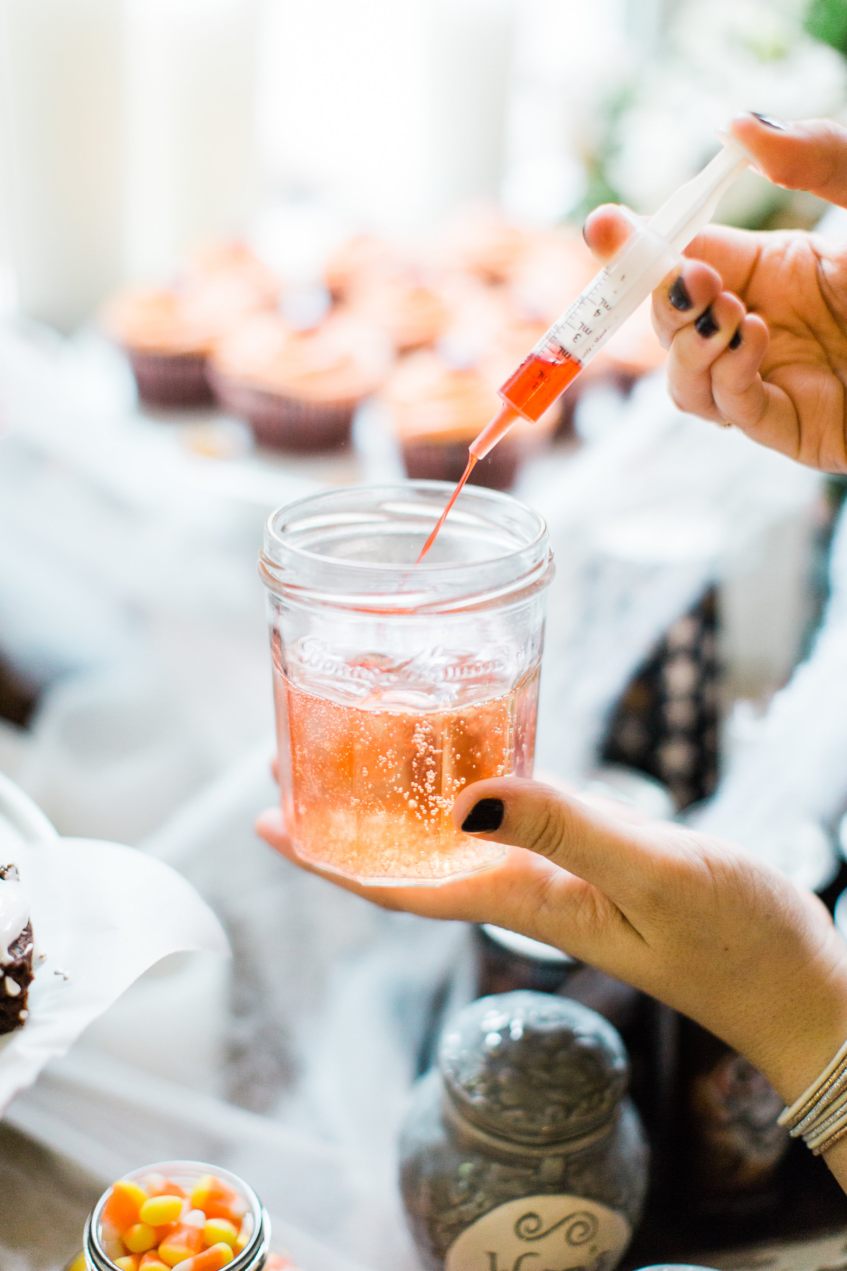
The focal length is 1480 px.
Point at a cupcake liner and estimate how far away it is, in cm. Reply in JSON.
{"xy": [286, 417], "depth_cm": 65.4}
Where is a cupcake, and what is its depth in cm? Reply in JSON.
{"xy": [299, 377], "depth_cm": 65.1}
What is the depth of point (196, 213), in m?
0.945
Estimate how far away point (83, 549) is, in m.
0.649
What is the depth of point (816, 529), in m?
0.609
